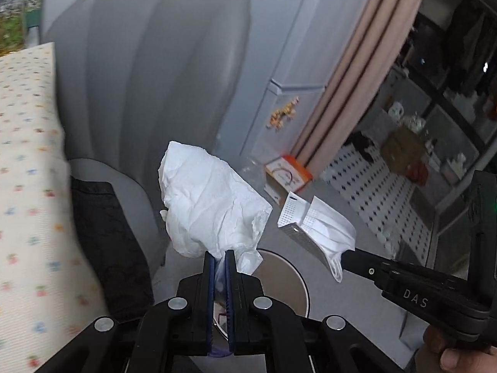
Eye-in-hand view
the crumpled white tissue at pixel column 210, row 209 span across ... 2.6 inches
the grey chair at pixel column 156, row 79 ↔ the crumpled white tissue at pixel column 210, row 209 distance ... 13.9 inches
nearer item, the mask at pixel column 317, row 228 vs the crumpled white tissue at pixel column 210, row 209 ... the crumpled white tissue
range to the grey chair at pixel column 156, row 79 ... 15.1 inches
